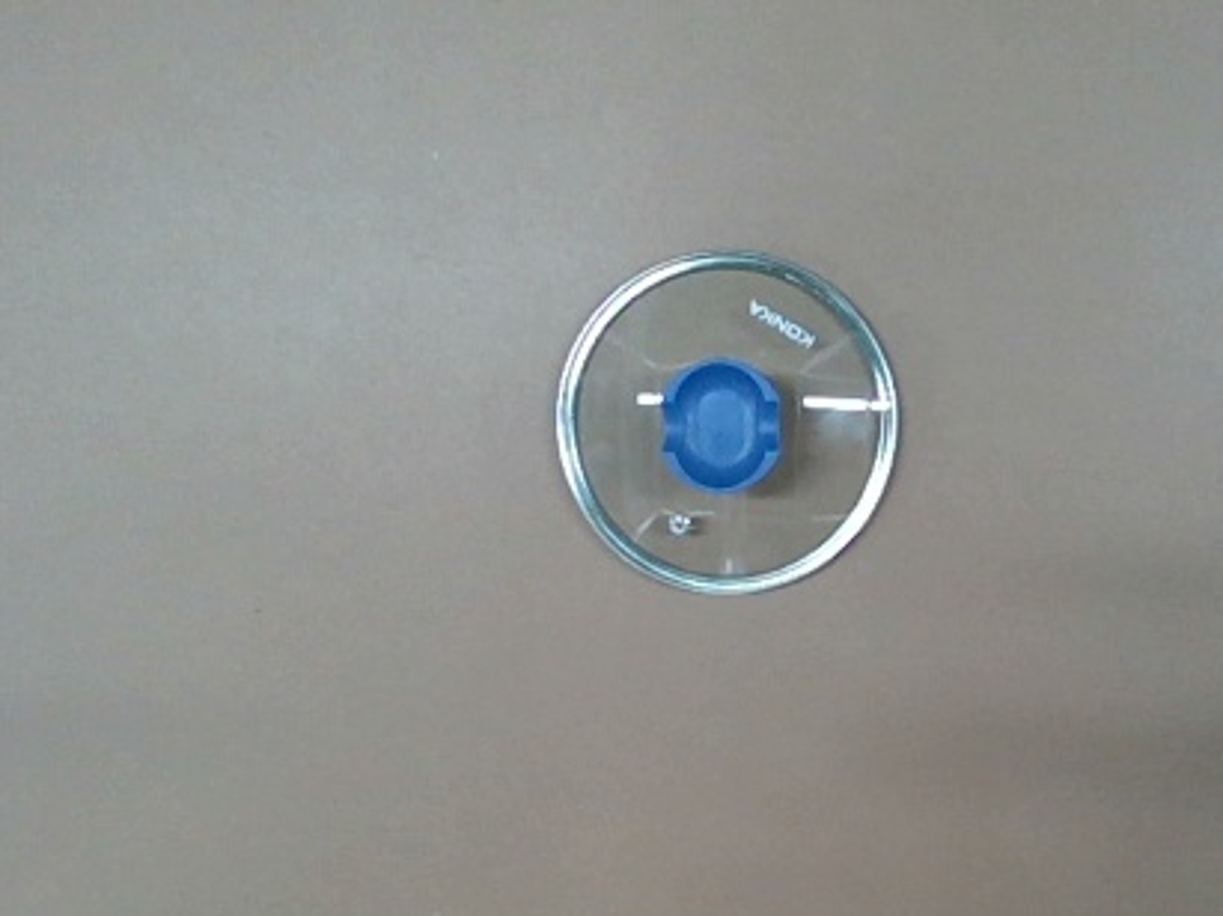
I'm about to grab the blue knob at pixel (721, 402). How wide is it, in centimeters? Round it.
about 5 centimeters
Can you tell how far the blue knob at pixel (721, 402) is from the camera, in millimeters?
about 534 millimeters
